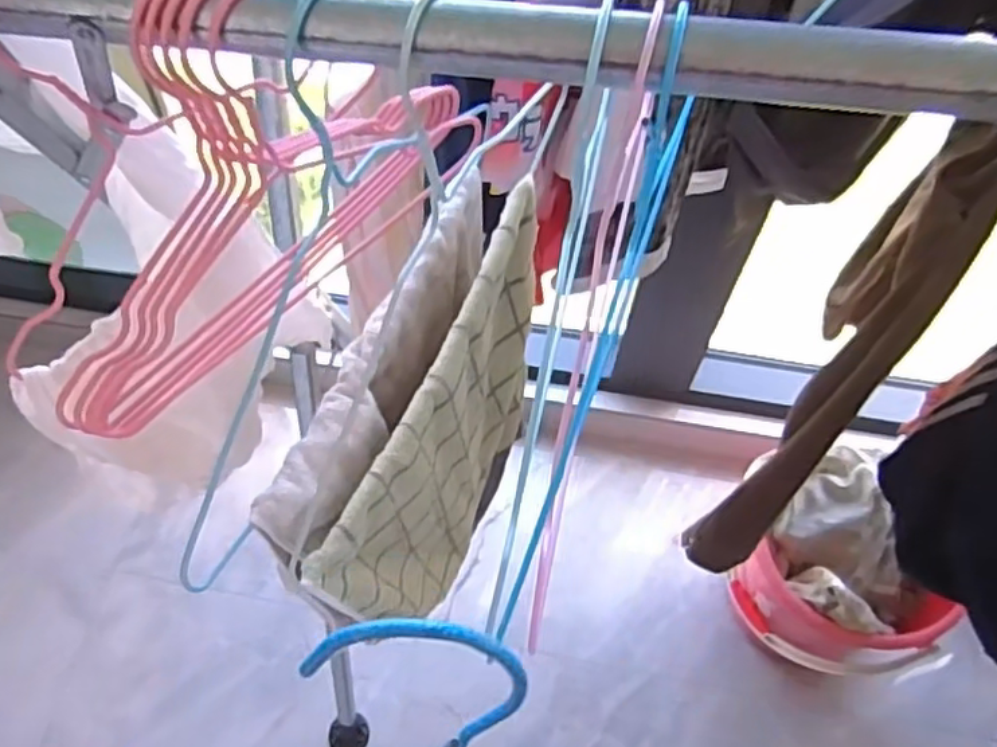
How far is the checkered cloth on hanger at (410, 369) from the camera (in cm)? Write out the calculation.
Opposite edges: (529, 176), (288, 578)
True span ≈ 35.1 cm
Apparent span = √((529 - 288)² + (578 - 176)²) = 469 px
Focal length ≈ 780 px
Depth = focal length · true span / apparent span = 780 · 35.1 / 469 = 58.4 cm
